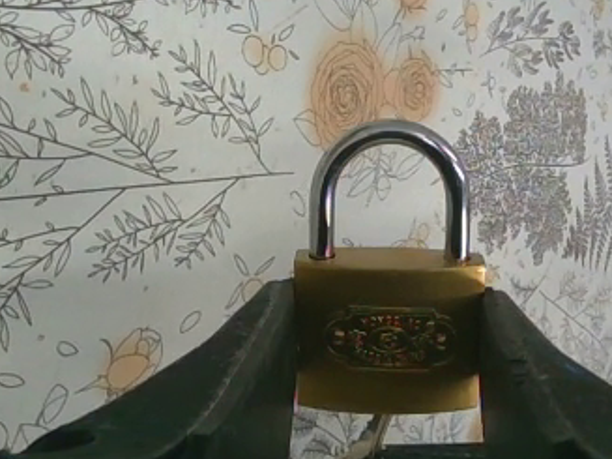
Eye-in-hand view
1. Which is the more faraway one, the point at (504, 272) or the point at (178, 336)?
Of the two, the point at (504, 272) and the point at (178, 336), the farther is the point at (504, 272).
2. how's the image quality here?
A bit soft and grainy, but readable
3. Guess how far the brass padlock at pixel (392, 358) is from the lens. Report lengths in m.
The brass padlock at pixel (392, 358) appears at a camera distance of 0.137 m.
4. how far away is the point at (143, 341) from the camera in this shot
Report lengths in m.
Relative to the camera, the point at (143, 341) sits at a depth of 0.217 m.
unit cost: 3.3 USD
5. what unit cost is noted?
The noted unit cost is 3.3 USD.
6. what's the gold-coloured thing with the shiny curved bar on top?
It's a padlock.
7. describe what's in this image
A brass padlock with a silver shackle is held between two dark gripper fingers, in front of a pale surface patterned with line-drawn leaves and orange flowers.
